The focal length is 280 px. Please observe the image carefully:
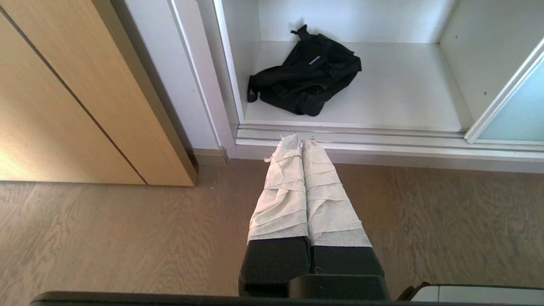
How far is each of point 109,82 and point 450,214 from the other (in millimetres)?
940

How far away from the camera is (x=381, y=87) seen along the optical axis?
101.7 centimetres

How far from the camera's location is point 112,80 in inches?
20.94

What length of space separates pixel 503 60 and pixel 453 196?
15.95 inches

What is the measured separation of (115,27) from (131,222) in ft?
1.899

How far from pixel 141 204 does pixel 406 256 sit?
79.5cm

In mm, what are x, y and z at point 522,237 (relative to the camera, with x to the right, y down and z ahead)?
(692, 222, 757)

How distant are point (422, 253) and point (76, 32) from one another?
0.918 metres

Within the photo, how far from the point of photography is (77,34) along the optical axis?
45.4cm

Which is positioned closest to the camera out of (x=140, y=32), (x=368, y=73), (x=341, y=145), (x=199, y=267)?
(x=140, y=32)

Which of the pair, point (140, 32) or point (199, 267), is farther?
point (199, 267)

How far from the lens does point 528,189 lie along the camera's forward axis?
836 mm

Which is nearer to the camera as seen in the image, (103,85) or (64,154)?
(103,85)

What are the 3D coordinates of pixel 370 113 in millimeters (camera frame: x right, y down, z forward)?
(335, -153, 950)

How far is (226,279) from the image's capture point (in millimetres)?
725

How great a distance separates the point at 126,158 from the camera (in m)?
0.756

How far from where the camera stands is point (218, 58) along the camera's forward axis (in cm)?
69.3

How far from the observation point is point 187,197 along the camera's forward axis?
0.867 m

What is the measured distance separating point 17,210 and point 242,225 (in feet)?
2.474

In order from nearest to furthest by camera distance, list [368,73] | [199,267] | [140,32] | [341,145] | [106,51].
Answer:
[106,51]
[140,32]
[199,267]
[341,145]
[368,73]

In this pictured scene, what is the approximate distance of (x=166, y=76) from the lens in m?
0.657

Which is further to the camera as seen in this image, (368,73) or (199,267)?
(368,73)

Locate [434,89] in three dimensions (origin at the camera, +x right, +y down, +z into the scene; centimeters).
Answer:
(59.0, -25.0, 100.3)
